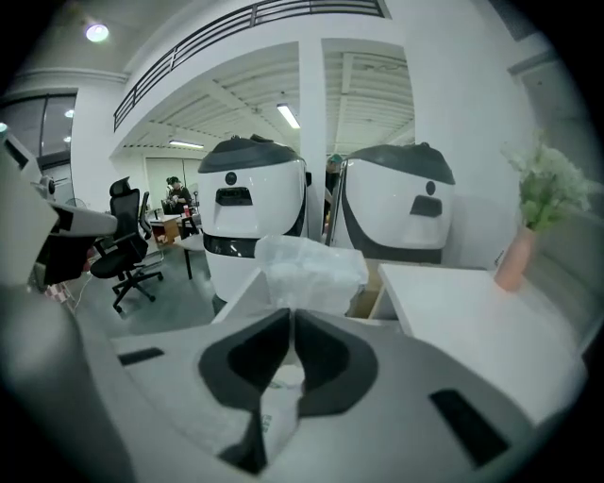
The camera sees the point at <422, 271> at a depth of 0.207 meters.
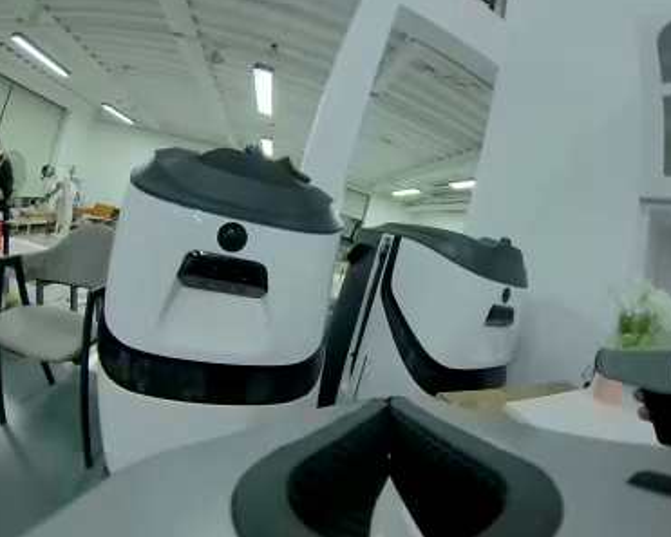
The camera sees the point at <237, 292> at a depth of 0.534 meters.
